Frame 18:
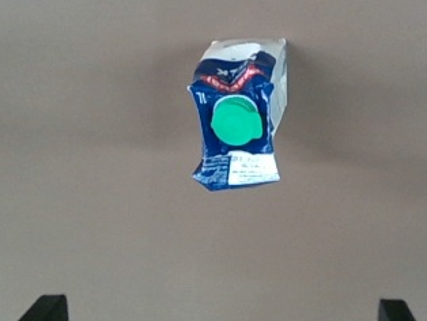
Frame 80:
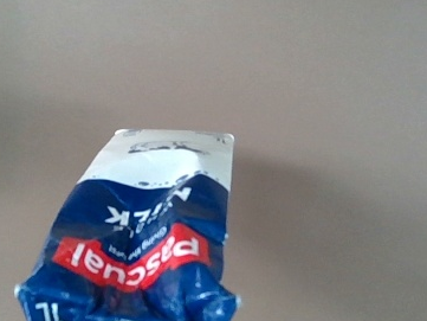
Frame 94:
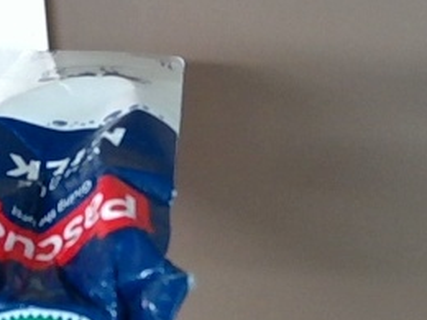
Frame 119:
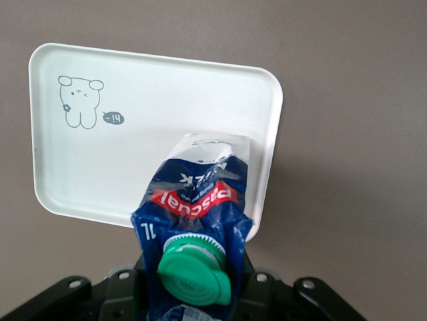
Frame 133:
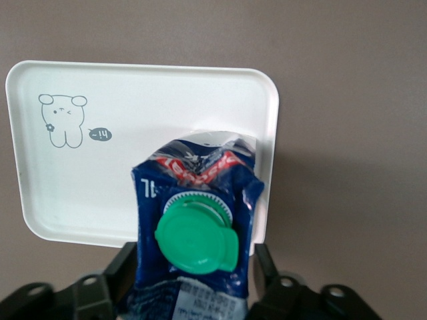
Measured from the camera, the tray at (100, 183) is 32.3 cm away.
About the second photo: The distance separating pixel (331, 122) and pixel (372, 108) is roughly 3.9 cm.
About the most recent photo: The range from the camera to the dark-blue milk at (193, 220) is 11.3 cm.
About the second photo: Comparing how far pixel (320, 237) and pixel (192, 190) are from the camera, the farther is pixel (320, 237).
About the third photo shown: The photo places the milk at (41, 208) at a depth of 12.5 cm.
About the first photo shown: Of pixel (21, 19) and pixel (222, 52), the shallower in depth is pixel (222, 52).
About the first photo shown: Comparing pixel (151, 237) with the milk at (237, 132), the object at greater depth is pixel (151, 237).
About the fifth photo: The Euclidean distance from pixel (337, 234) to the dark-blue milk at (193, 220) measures 25.8 cm.
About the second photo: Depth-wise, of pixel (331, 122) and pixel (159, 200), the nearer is pixel (159, 200).
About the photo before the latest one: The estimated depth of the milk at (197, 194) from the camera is 12.6 cm.
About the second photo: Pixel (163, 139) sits 19.1 cm from the camera.
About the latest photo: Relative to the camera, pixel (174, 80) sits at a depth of 28.7 cm.
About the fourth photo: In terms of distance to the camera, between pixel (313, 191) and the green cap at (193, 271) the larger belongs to pixel (313, 191).
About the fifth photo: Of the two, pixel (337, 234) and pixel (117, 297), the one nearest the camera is pixel (117, 297).
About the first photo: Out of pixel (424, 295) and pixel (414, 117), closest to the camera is pixel (414, 117).
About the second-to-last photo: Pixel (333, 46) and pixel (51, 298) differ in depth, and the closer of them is pixel (51, 298).
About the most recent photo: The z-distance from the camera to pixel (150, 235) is 12.2 cm.
